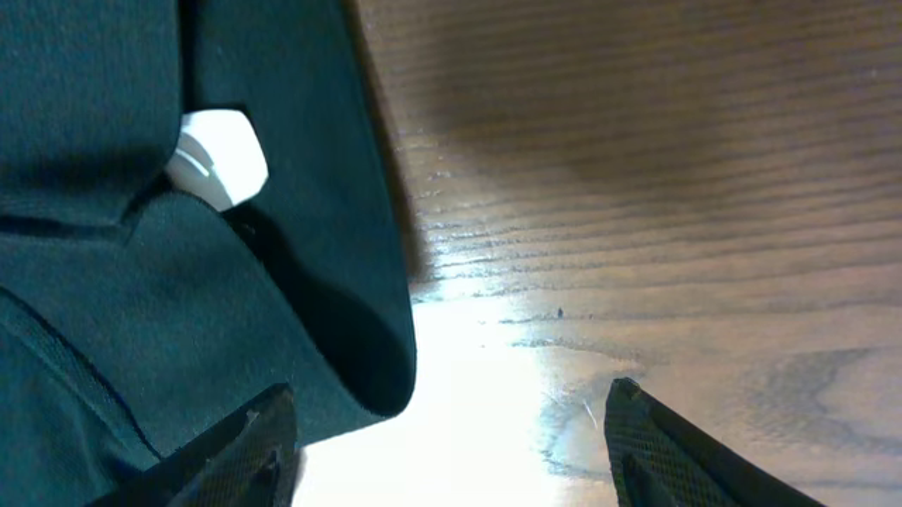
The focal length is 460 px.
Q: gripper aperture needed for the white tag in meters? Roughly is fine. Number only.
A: 0.03
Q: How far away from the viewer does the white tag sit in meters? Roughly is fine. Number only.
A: 0.15
